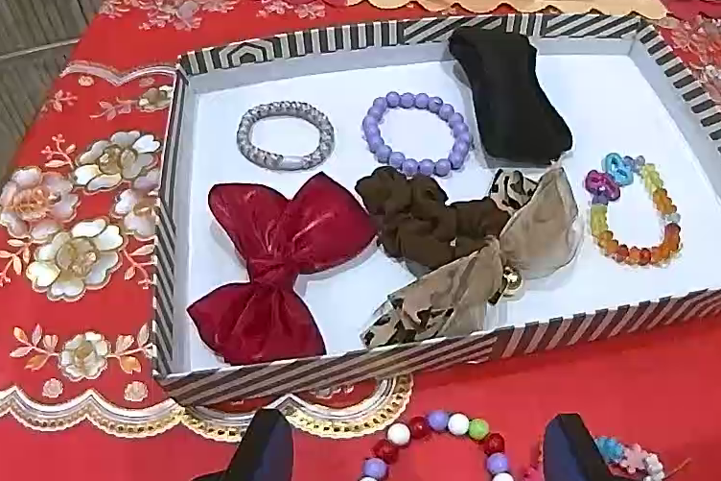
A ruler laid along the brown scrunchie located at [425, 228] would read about 6.7 cm.
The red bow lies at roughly 26.2 cm from the camera.
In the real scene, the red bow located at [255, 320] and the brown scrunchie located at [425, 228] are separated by 9.3 cm, point to point.
